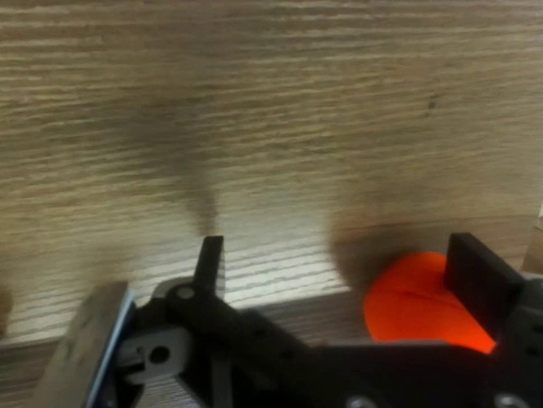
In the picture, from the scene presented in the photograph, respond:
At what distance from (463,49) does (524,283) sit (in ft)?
0.283

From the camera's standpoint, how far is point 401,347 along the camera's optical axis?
0.093m

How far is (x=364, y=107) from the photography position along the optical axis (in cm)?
15.5

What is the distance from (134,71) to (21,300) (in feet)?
0.336

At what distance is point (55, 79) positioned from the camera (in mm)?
130

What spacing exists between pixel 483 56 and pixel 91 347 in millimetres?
160

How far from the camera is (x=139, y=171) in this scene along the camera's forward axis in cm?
14.9

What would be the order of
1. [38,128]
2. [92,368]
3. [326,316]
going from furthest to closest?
[326,316] → [38,128] → [92,368]

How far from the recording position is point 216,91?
0.465ft

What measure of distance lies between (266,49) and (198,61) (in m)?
0.023

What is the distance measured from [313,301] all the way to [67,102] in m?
0.131

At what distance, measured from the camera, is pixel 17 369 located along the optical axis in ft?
0.589

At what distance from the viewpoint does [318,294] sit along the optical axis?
19.4 centimetres

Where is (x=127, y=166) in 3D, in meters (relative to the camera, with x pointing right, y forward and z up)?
(-0.051, 0.148, 0.013)

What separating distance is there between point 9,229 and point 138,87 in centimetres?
7.1

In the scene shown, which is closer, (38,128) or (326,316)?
(38,128)

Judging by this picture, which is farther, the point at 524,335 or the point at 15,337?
the point at 15,337

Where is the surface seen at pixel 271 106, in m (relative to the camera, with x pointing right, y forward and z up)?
(0.000, 0.148, 0.035)

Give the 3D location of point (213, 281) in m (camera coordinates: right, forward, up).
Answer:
(-0.017, 0.122, -0.023)

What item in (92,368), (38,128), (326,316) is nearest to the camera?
(92,368)

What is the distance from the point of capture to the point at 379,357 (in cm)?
9.0

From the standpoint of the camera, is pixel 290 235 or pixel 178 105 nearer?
pixel 178 105

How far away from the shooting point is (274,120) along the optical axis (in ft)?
0.494
